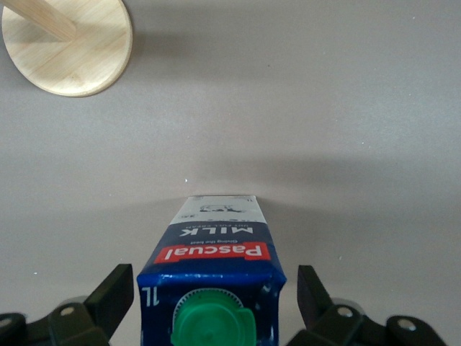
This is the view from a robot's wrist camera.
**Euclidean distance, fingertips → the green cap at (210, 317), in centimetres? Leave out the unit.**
4.9

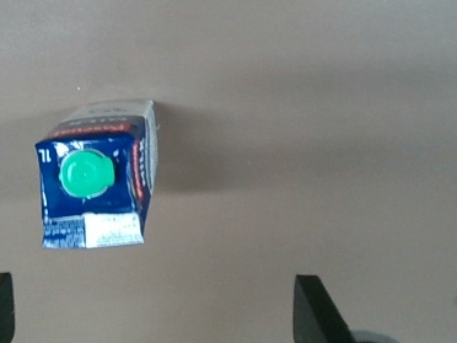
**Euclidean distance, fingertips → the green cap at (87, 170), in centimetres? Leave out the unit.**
16.1

